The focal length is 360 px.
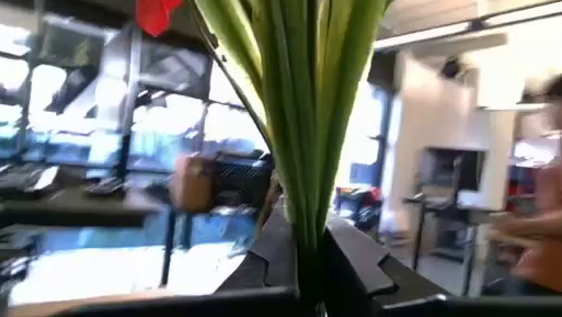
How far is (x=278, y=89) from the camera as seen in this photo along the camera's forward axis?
89 millimetres

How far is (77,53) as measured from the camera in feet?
10.04

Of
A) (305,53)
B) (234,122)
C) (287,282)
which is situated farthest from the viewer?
(234,122)

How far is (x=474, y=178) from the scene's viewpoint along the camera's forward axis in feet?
9.83

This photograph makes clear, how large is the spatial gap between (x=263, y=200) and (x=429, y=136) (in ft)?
8.46

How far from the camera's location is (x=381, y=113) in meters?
4.30

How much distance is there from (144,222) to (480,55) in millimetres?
4391

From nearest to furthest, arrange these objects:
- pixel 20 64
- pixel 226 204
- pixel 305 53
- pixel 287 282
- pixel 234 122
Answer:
1. pixel 287 282
2. pixel 305 53
3. pixel 226 204
4. pixel 20 64
5. pixel 234 122

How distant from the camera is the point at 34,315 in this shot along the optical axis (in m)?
0.59

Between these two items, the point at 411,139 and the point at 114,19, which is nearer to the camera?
the point at 114,19

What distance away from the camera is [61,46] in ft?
9.87

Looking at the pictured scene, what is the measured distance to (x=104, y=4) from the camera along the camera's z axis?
3.17 metres

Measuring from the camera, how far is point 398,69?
14.204ft

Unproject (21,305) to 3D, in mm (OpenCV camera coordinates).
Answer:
(-458, 259, 626)

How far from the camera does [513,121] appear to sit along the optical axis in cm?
373.9

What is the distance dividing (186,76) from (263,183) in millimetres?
1635

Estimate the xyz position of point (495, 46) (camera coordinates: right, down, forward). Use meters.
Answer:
(2.459, -1.279, 4.037)

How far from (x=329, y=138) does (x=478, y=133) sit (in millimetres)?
4598

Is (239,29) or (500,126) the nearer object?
(239,29)

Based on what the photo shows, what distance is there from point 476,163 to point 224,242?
247.3 cm

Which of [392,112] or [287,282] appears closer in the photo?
[287,282]

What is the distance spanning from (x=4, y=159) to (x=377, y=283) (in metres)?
3.54

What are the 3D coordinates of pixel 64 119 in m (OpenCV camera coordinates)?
(-1.822, -0.331, 3.011)
